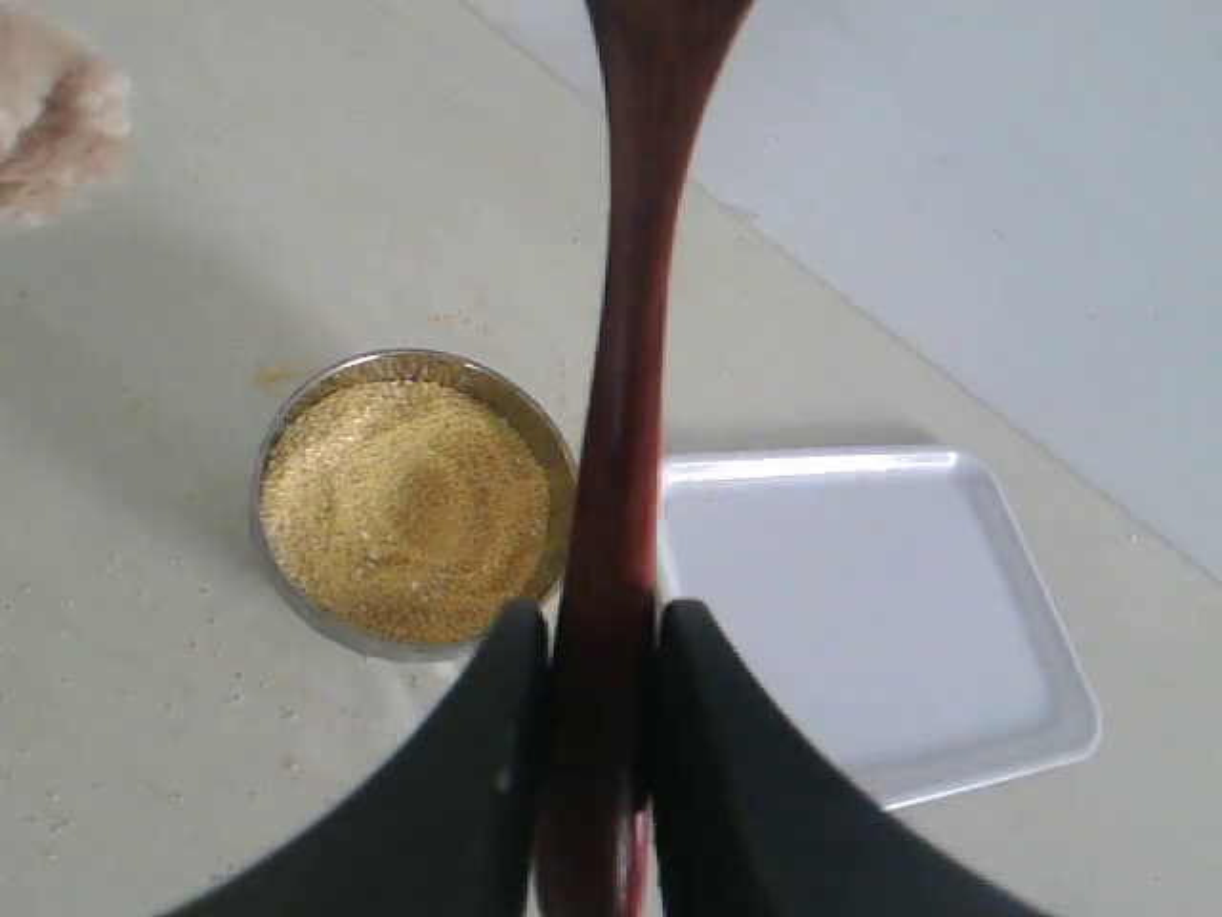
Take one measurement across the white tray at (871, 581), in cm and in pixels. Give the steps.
True span ≈ 19.7 cm
Opposite edges: (827, 451), (917, 801)
Apparent span = √((917 - 827)² + (801 - 451)²) = 361 px
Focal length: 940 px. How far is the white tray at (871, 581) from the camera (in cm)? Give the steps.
Distance = focal length · true span / apparent span = 940 · 19.7 / 361 = 51.3 cm
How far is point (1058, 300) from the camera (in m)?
0.582
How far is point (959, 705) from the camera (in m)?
0.525
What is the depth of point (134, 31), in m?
0.544
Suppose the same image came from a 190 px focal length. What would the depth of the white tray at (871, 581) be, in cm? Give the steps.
Distance = focal length · true span / apparent span = 190 · 19.7 / 361 = 10.4 cm
